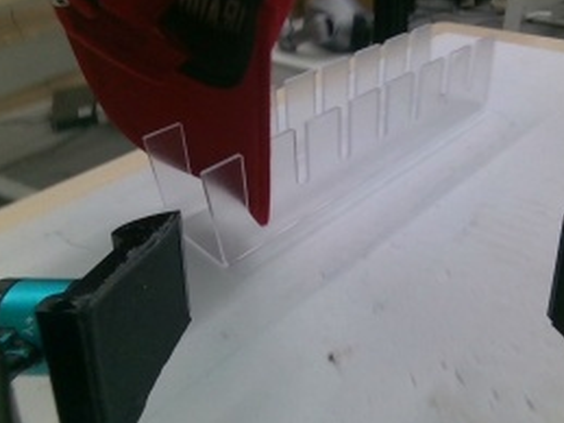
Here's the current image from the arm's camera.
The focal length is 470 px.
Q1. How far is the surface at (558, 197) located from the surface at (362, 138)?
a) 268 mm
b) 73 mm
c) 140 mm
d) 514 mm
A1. c)

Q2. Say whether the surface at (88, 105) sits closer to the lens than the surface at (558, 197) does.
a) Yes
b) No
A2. b)

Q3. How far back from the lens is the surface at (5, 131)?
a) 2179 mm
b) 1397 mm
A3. a)

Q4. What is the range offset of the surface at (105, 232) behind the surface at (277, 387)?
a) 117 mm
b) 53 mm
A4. a)

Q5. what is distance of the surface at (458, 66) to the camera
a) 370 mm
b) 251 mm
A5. a)

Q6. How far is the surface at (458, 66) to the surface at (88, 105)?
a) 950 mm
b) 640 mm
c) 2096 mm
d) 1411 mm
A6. c)

